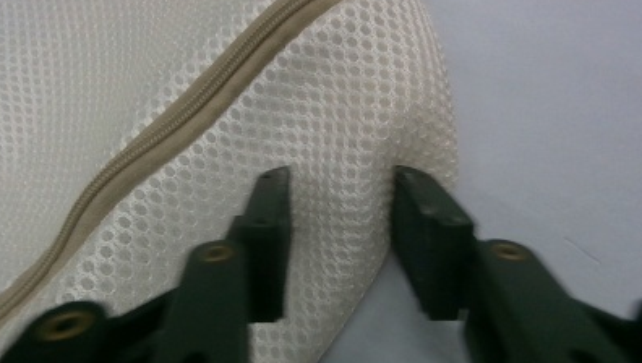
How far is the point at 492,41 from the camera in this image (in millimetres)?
137

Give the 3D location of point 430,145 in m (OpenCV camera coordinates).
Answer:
(0.032, -0.011, 0.103)

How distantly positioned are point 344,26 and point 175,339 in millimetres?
84

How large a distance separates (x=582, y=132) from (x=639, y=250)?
4.0 centimetres

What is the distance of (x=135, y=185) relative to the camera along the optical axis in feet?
0.32

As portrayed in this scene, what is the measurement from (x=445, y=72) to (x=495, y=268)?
6.4 cm

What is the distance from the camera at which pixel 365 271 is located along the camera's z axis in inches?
3.98

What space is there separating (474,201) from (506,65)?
0.06 m

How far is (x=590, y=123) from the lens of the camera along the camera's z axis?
11.7 centimetres

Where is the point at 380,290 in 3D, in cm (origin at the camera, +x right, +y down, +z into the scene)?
(1.8, 3.3, 10.5)

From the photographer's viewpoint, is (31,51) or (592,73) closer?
(592,73)

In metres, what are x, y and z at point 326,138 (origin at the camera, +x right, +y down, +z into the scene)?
(0.002, -0.012, 0.101)

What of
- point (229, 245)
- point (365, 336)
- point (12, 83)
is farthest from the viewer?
point (12, 83)

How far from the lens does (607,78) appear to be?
12.2 cm

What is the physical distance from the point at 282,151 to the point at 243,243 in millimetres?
38

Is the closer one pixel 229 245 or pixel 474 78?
pixel 229 245

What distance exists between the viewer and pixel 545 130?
0.12m

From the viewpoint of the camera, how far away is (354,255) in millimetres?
99

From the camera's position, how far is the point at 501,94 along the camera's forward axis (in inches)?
4.99

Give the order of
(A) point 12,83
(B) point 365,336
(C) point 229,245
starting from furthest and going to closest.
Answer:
(A) point 12,83, (B) point 365,336, (C) point 229,245

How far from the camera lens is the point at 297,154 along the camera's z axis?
4.07 inches

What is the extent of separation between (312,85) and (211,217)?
0.157 feet

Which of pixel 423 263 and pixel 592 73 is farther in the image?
pixel 592 73
